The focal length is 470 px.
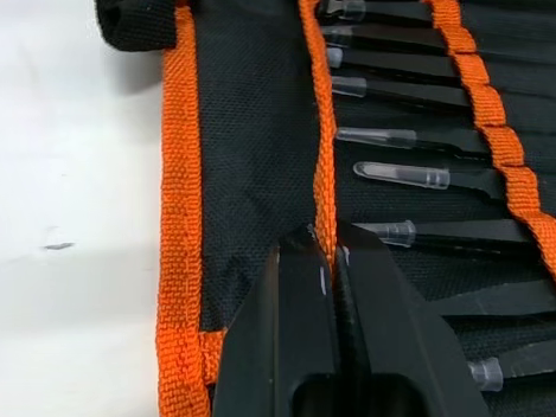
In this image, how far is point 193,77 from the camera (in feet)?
0.430

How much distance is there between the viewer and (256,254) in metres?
0.109

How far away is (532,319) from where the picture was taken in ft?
0.359

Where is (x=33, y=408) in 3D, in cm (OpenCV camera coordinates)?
(-5.1, 4.2, 9.6)

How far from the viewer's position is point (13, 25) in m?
0.145

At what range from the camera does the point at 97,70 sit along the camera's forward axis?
0.465 feet

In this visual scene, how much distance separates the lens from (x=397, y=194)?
125mm

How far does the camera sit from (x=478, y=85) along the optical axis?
0.481 ft

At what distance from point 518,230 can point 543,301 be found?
0.76 inches

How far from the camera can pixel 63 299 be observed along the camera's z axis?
0.355 feet

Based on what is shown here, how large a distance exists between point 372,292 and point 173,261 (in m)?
0.052

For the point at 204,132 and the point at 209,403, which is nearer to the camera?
the point at 209,403

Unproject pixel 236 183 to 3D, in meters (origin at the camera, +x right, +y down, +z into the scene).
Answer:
(-0.010, -0.006, 0.118)

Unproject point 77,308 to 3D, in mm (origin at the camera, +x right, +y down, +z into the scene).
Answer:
(-46, 23, 108)

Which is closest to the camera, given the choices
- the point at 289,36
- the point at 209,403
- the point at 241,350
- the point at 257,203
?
the point at 241,350

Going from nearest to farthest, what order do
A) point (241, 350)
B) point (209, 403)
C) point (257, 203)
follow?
1. point (241, 350)
2. point (209, 403)
3. point (257, 203)

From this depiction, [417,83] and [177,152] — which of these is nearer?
[177,152]

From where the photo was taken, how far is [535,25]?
0.166 m

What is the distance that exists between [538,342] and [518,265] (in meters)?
0.021

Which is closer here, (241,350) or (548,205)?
(241,350)

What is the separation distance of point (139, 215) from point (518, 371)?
0.314 ft

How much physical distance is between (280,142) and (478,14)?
0.095m

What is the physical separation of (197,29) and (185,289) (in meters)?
0.080
